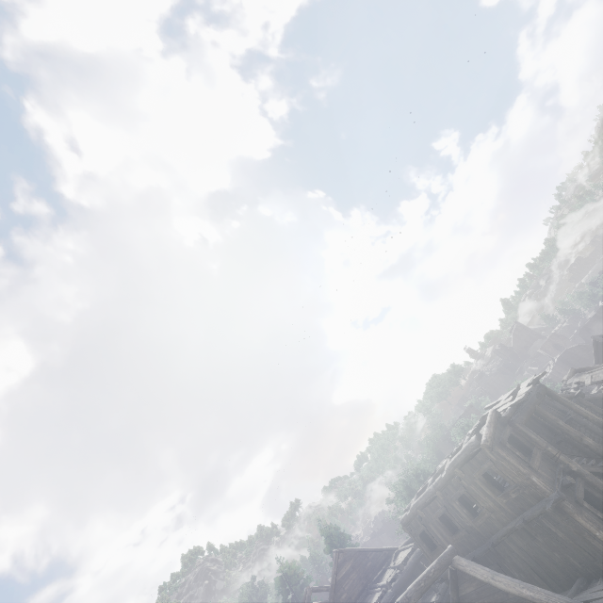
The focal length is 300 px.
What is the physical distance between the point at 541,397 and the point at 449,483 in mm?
6712

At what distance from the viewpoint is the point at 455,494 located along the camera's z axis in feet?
47.8

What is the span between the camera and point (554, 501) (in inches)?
441

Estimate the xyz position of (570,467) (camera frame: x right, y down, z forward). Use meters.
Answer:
(11.02, 6.81, 12.35)

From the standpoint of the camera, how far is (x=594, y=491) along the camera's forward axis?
11.9 meters

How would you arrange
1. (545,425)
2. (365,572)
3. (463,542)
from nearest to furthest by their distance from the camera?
(463,542)
(545,425)
(365,572)

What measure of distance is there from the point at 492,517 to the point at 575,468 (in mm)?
4035

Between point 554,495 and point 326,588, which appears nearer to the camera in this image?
point 554,495

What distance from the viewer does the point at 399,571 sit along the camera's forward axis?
21.8 m

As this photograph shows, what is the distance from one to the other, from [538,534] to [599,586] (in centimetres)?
219

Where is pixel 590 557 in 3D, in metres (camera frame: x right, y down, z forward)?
(10.39, 9.20, 10.84)

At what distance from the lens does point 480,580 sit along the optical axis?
1158 centimetres

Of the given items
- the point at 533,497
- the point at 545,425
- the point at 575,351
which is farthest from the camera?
the point at 575,351

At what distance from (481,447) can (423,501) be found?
5.71m

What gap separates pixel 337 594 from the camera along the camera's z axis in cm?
2188

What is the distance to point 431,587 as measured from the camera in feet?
70.3

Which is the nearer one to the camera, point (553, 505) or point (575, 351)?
point (553, 505)

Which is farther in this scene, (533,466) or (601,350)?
(601,350)

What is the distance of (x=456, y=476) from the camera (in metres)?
14.3

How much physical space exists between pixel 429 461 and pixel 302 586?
25.3 metres

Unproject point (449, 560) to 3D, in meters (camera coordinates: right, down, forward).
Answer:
(6.13, 10.68, 12.45)

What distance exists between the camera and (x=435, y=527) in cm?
1605

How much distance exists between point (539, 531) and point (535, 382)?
730cm
